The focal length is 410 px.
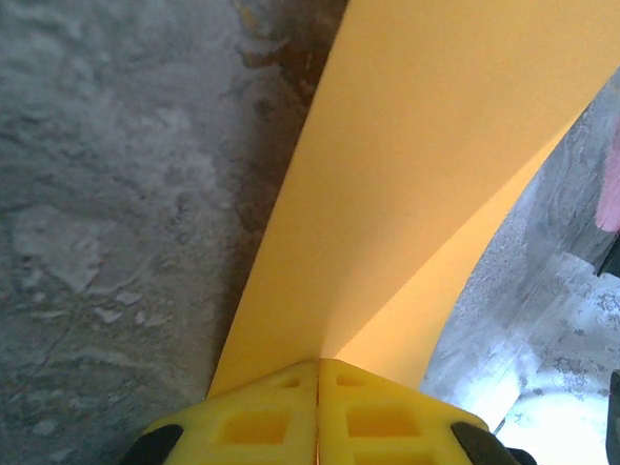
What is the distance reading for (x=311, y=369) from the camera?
83 mm

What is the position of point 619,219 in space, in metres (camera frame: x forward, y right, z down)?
(0.341, 0.257, -0.011)

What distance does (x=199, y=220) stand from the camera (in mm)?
51

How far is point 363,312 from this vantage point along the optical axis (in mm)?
95

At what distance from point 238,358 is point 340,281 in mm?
24

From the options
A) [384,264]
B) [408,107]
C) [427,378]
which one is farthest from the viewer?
[427,378]

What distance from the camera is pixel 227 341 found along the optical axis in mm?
67

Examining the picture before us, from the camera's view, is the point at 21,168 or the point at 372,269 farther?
the point at 372,269

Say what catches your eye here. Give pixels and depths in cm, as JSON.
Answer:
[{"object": "paper", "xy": [428, 163], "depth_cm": 8.0}]

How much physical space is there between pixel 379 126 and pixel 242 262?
0.097 ft

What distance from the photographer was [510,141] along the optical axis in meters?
0.10

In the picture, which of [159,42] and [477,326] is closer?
[159,42]

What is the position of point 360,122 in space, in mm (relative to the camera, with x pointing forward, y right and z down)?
(61, 8, -16)

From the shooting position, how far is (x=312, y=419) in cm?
6.5

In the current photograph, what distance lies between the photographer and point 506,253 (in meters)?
0.16

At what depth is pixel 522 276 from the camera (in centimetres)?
19.7

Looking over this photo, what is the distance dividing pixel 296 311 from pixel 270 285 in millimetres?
11

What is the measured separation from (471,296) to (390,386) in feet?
0.29
